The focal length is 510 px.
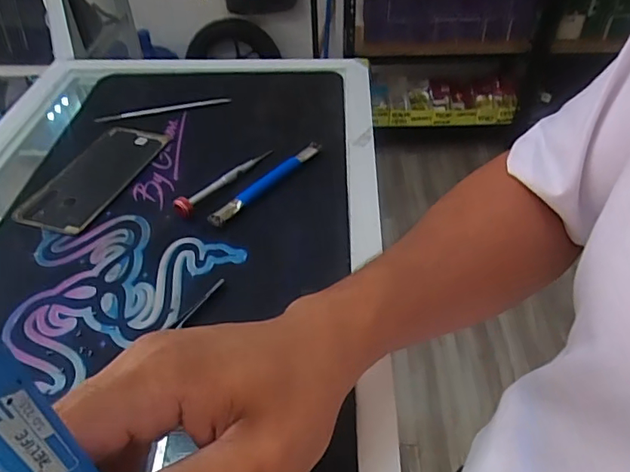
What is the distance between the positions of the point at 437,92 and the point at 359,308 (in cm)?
216.4

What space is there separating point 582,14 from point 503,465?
216.5cm

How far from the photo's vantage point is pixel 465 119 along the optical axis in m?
2.167

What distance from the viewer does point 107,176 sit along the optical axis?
0.471 meters

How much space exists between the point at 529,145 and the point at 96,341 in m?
0.324

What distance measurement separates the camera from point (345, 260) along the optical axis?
38.4 centimetres

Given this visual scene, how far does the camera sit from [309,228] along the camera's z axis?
0.408 metres

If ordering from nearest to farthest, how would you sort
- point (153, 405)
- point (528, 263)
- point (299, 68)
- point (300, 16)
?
point (153, 405) < point (528, 263) < point (299, 68) < point (300, 16)

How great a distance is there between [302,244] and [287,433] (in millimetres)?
217

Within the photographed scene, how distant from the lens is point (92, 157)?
0.488 meters

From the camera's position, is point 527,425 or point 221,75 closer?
point 527,425

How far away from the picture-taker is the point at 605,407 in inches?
8.23

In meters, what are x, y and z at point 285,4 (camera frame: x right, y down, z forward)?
(-0.145, -1.136, 2.487)

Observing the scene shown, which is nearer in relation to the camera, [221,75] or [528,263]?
[528,263]

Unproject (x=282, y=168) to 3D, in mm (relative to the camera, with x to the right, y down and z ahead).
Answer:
(-29, -61, 458)

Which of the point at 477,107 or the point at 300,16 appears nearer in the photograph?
the point at 477,107

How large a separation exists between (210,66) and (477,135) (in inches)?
71.80

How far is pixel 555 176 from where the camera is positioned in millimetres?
314

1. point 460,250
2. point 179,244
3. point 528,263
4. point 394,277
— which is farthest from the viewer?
point 179,244

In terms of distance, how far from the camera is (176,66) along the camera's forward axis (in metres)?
0.641

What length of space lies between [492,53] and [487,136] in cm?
35.8

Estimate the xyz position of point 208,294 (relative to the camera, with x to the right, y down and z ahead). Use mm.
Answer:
(-75, 41, 359)

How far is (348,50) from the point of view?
2.081m
